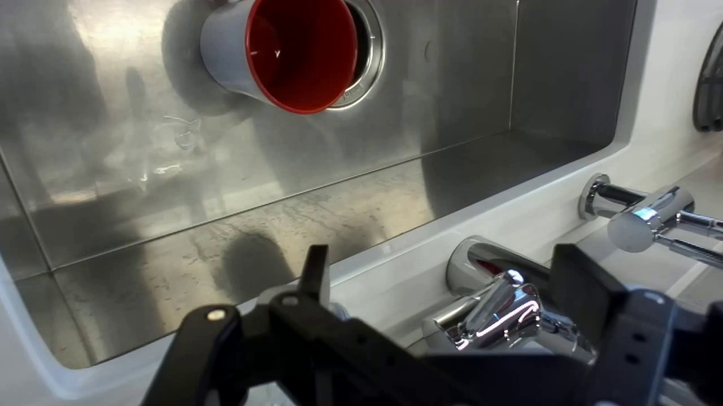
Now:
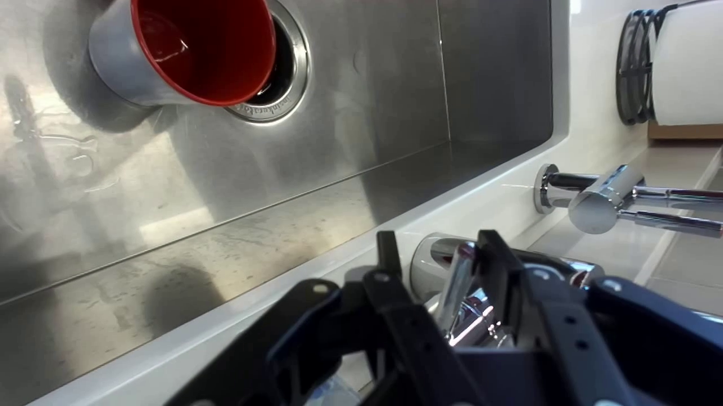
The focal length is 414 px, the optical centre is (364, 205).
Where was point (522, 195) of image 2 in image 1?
[568, 202]
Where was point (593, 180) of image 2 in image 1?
[640, 198]
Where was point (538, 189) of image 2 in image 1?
[585, 197]
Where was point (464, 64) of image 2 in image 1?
[536, 55]
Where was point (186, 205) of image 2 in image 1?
[264, 178]
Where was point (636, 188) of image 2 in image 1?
[681, 213]
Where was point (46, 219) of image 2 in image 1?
[158, 184]
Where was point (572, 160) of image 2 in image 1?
[629, 168]
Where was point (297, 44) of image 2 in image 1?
[374, 34]
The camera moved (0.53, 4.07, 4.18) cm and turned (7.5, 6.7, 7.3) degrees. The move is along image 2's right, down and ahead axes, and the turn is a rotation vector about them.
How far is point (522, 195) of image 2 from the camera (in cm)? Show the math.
In image 1: (568, 202)
Lens distortion: small
With the camera's turn undone = (568, 202) rotated by (-7.5, -6.7, -7.3) degrees = (513, 233)
Shift in y = 233 - 195 = 38 px
Pixels from centre = 233 - 205 = 28 px
Depth = (focal length × move down - pixels from centre × move ahead) / shift = (414 × 4.07 - 28 × 4.18) / 38 = (1684.98 - 117.04) / 38 = 1567.94 / 38 = 41.3 cm
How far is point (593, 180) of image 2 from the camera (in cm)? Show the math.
In image 1: (640, 198)
Lens distortion: small
With the camera's turn undone = (640, 198) rotated by (-7.5, -6.7, -7.3) degrees = (576, 221)
Shift in y = 221 - 180 = 41 px
Pixels from centre = 221 - 205 = 16 px
Depth = (focal length × move down - pixels from centre × move ahead) / shift = (414 × 4.07 - 16 × 4.18) / 41 = (1684.98 - 66.88) / 41 = 1618.1 / 41 = 39.5 cm
